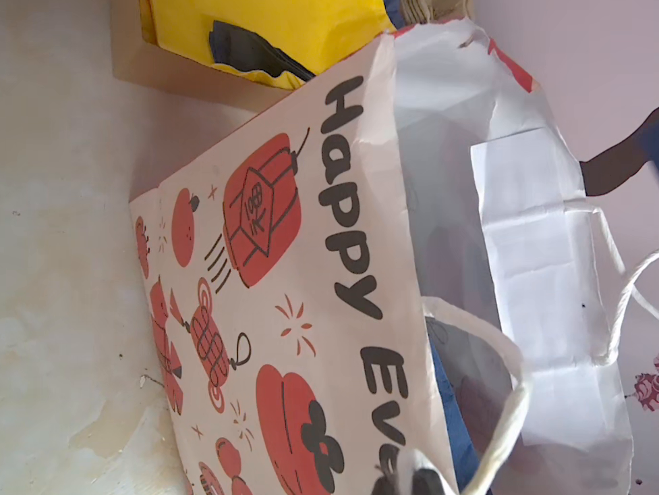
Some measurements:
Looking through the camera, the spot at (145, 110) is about 35 cm away.
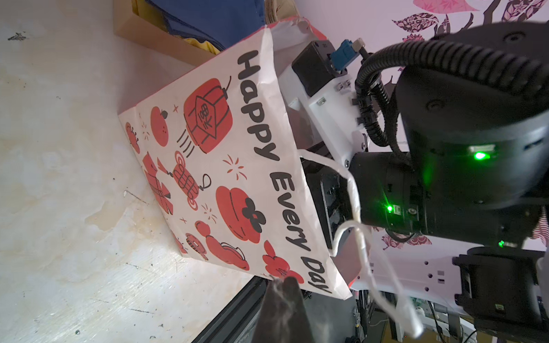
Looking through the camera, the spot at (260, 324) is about 7 cm away.
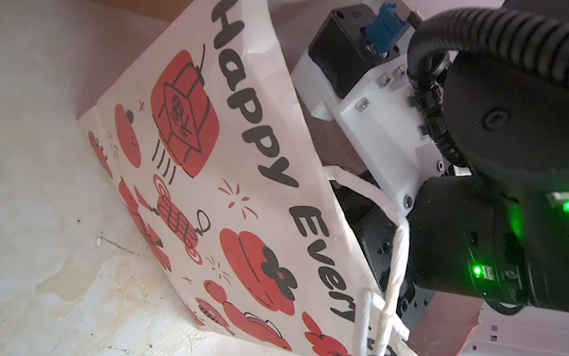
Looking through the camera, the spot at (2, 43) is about 30 cm away.
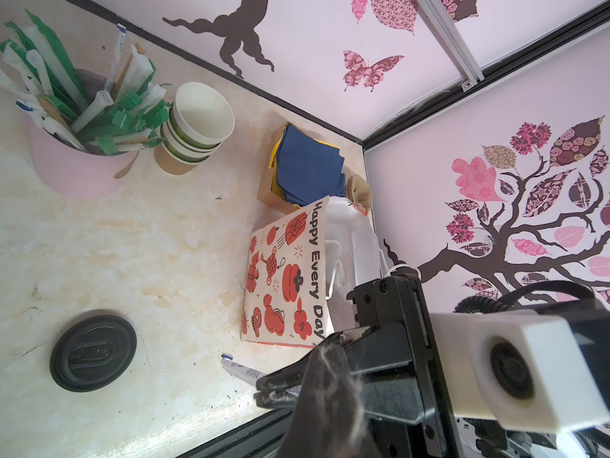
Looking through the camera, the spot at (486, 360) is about 11 cm away.
